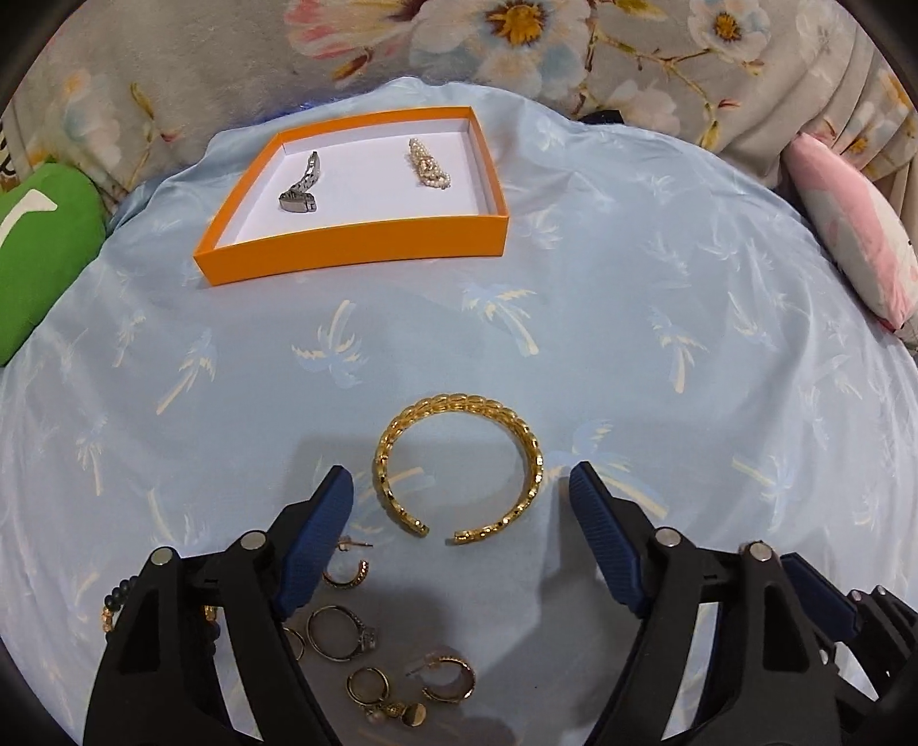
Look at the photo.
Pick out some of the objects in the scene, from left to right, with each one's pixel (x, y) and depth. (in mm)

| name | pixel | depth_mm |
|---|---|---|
| silver ring | [297, 198] | 234 |
| silver ring | [366, 635] | 87 |
| orange box | [373, 206] | 238 |
| gold ring | [490, 409] | 140 |

